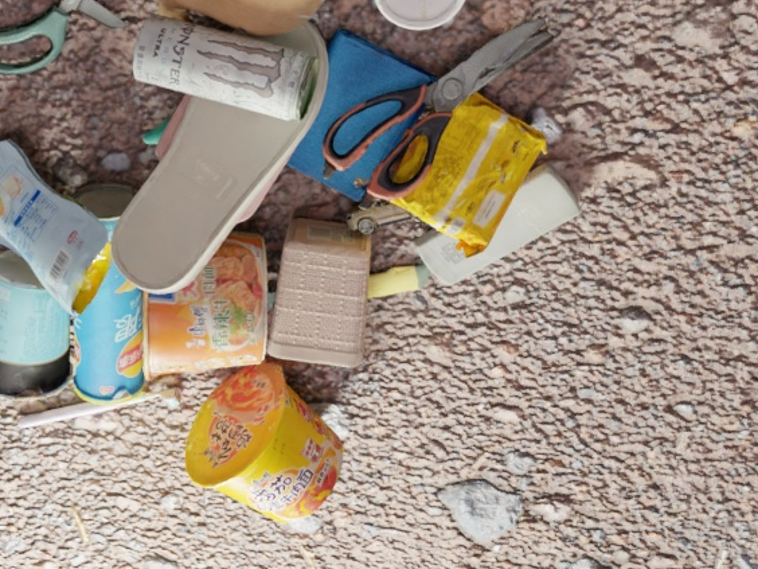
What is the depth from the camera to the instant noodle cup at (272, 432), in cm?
124.3
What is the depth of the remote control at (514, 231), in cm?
113.8
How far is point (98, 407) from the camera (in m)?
1.300
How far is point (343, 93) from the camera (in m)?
1.067
